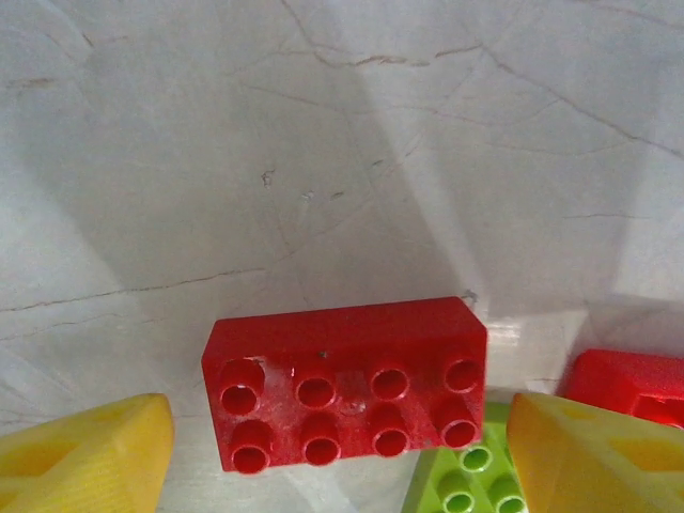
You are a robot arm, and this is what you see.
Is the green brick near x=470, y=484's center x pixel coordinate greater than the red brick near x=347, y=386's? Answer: yes
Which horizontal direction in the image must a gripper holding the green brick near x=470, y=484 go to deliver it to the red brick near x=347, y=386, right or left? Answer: left
